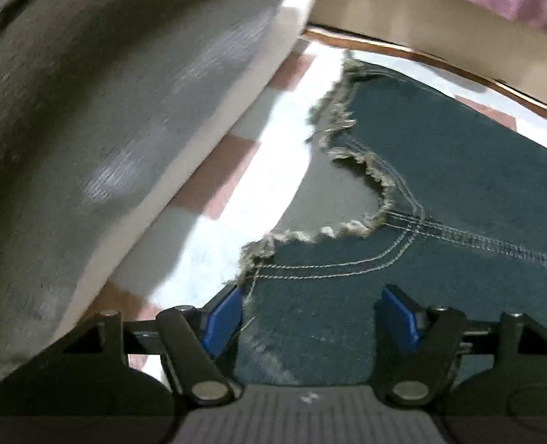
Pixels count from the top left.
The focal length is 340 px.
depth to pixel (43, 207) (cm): 11.0
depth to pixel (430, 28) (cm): 28.4
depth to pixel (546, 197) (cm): 19.9
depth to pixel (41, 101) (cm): 9.2
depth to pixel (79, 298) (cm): 15.6
